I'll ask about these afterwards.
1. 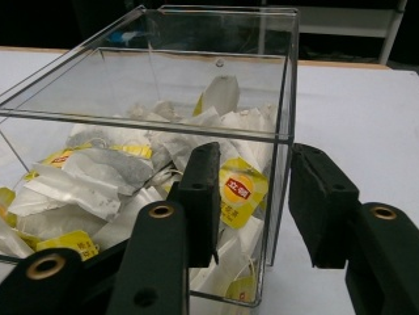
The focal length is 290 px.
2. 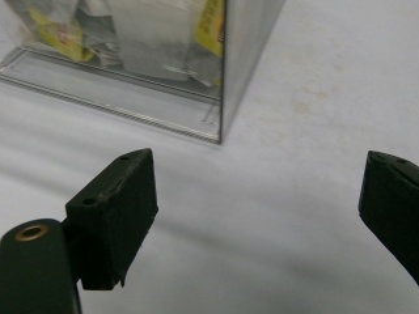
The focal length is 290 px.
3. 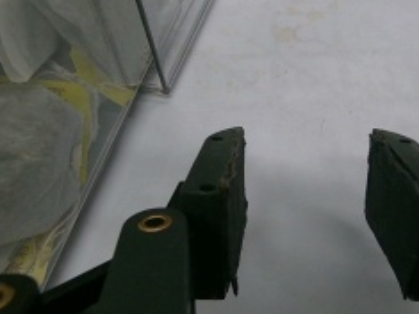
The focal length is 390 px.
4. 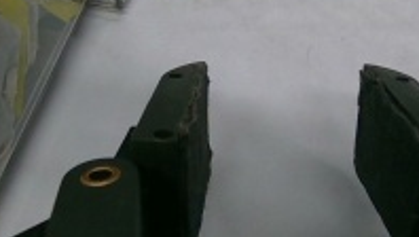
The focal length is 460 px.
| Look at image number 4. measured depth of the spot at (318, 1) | 14.3 centimetres |
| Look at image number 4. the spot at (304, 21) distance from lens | 13.9 centimetres |
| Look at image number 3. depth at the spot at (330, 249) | 10.9 centimetres |
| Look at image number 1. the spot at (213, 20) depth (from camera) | 26.4 centimetres |
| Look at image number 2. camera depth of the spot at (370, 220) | 8.9 centimetres |
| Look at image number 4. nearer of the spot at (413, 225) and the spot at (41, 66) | The spot at (413, 225) |
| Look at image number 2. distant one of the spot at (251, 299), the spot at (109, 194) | The spot at (251, 299) |
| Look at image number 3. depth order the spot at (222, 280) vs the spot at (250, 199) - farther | The spot at (250, 199) |
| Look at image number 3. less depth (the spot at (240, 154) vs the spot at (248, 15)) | The spot at (240, 154) |
